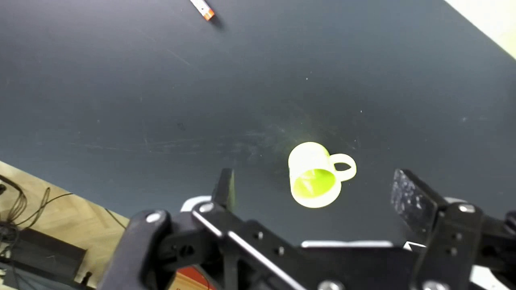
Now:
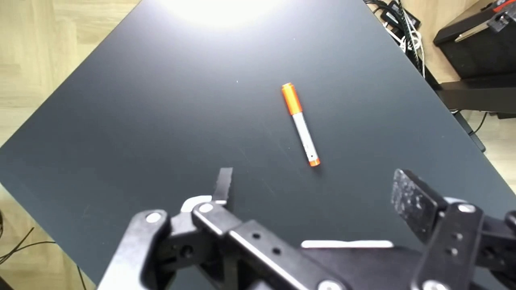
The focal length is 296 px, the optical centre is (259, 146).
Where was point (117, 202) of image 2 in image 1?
[58, 121]
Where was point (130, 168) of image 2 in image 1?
[50, 86]
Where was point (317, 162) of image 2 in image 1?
[211, 16]
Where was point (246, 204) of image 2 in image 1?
[169, 84]
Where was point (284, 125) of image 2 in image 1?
out of view
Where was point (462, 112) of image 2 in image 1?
out of view
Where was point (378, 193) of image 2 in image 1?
[283, 28]
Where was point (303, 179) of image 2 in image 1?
[209, 39]
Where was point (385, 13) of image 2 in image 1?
out of view
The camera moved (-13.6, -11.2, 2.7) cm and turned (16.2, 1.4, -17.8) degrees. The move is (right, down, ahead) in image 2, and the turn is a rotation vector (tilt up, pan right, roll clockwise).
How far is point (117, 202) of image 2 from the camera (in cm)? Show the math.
In image 1: (58, 121)
Lens distortion: small
Without the rotation = (58, 121) rotated by (-16.2, -1.4, 17.8) degrees = (55, 142)
Parallax in x = 55 − 117 = -62 px
Pixels from centre = 55 − 259 = -204 px
Depth = (focal length × move right − pixels from centre × move ahead) / parallax = (296 × (-13.6) − (-204) × 2.7) / (-62) = (-4025.6 − (-550.8)) / (-62) = -3474.8 / (-62) = 56.0 cm
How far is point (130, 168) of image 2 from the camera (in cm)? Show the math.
In image 1: (50, 86)
Lens distortion: small
Without the rotation = (50, 86) rotated by (-16.2, -1.4, 17.8) degrees = (64, 109)
Parallax in x = 64 − 130 = -66 px
Pixels from centre = 64 − 259 = -195 px
Depth = (focal length × move right − pixels from centre × move ahead) / parallax = (296 × (-13.6) − (-195) × 2.7) / (-66) = (-4025.6 − (-526.5)) / (-66) = -3499.1 / (-66) = 53.0 cm
